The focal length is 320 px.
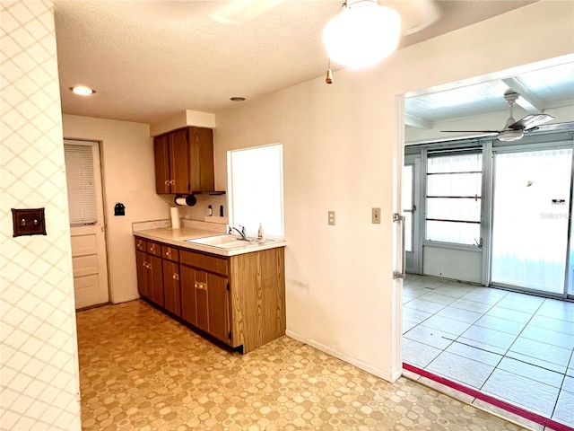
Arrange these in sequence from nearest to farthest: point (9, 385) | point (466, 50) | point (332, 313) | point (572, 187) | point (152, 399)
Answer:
point (9, 385) < point (466, 50) < point (152, 399) < point (332, 313) < point (572, 187)

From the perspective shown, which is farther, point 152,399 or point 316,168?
point 316,168

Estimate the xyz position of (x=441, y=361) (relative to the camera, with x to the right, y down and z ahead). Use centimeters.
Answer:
(126, 118, 260)

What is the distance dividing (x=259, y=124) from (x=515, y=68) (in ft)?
6.90

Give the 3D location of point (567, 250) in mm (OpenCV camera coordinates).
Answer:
(3517, 444, 4023)

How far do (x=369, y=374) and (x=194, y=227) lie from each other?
9.35 ft

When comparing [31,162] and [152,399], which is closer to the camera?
[31,162]

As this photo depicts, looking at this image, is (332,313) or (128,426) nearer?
(128,426)

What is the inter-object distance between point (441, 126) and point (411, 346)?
3.26m

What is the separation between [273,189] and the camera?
3.38 m

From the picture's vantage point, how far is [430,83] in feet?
6.61

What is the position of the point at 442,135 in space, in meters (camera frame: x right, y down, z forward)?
(2.24, -1.15, 4.61)

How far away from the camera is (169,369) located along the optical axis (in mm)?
2547

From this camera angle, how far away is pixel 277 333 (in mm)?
3039

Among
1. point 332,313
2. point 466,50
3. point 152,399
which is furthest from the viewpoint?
point 332,313

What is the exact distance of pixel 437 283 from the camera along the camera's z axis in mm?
4879

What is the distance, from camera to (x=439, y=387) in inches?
87.8

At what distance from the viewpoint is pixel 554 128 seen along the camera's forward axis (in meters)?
3.69

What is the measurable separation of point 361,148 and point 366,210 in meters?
0.46

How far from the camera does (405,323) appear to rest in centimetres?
339

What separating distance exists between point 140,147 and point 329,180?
9.48 feet

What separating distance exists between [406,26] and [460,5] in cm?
28

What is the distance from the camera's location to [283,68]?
2.38m
